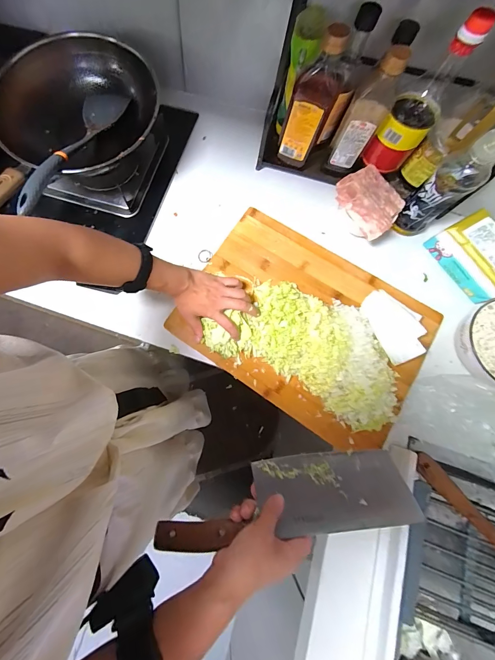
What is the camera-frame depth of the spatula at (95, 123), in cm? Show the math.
Opposite edges: (124, 95), (15, 212)
True size across the line of sight ≈ 29.2 cm
Size in the image = √((124 − 15)² + (212 − 95)²) = 160 px
Focal length ≈ 310 px
Distance from the camera = focal length × true size / size in the image = 310 × 29.2 / 160 = 56.6 cm
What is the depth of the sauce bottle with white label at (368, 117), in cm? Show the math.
Opposite edges: (406, 45), (330, 169)
True size across the line of sight ≈ 25.7 cm
Size in the image = √((406 − 330)² + (169 − 45)²) = 145 px
Distance from the camera = focal length × true size / size in the image = 310 × 25.7 / 145 = 54.9 cm
